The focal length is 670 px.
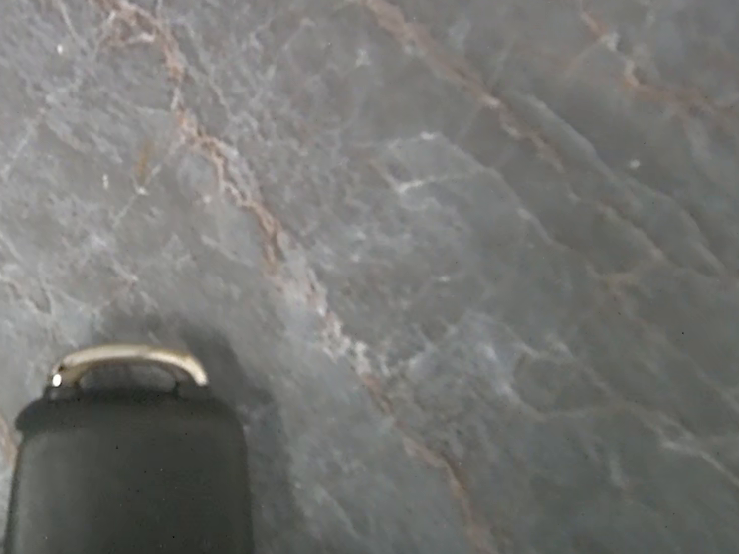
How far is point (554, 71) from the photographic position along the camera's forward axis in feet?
0.391

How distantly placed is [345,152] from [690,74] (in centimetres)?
5.6

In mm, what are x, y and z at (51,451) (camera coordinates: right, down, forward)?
(-40, 21, 80)

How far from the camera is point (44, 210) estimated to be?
9.3cm

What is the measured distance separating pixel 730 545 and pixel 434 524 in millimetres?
43

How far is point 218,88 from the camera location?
4.00 inches

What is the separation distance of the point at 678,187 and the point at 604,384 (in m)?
0.031

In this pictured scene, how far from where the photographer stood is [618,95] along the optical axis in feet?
0.402

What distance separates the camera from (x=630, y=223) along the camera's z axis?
12.3 cm

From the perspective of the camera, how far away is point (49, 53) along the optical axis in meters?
0.093

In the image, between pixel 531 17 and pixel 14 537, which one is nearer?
pixel 14 537

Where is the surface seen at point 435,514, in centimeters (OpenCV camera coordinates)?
(0.8, 3.2, 11.1)

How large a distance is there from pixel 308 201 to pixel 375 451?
3.6 centimetres

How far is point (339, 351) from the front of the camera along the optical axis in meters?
0.107

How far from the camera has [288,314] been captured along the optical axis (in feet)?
0.343

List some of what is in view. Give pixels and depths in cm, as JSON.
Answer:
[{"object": "car key", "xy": [129, 541], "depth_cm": 8.2}, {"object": "slate tabletop", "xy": [433, 24], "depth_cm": 11.3}]

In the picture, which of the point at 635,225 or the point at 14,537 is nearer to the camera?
the point at 14,537
